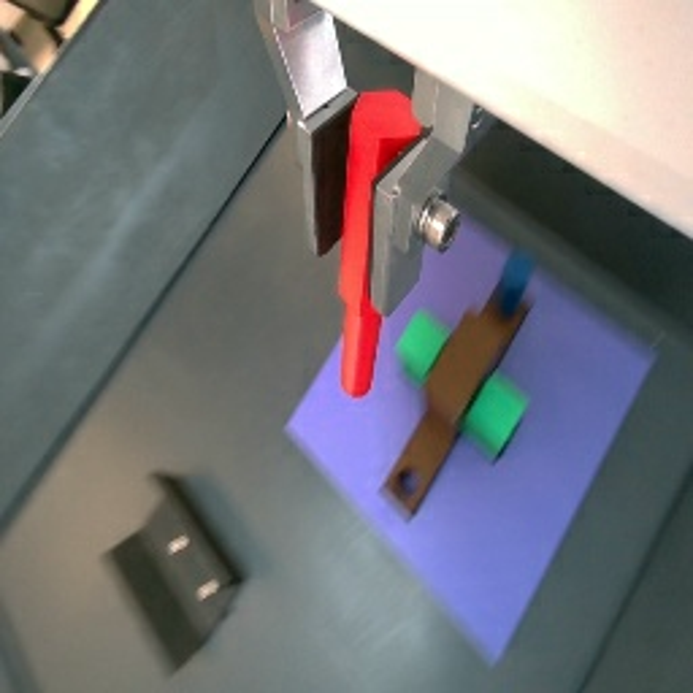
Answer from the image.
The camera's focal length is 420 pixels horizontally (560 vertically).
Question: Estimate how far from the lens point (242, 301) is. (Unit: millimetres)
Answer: 514 millimetres.

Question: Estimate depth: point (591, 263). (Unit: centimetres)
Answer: 43.8 centimetres.

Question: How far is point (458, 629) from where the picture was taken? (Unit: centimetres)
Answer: 38.4 centimetres.

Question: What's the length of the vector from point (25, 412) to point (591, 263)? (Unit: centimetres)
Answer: 65.2 centimetres.

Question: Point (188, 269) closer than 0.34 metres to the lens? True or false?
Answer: False.

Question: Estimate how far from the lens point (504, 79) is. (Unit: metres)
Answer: 0.068 metres.

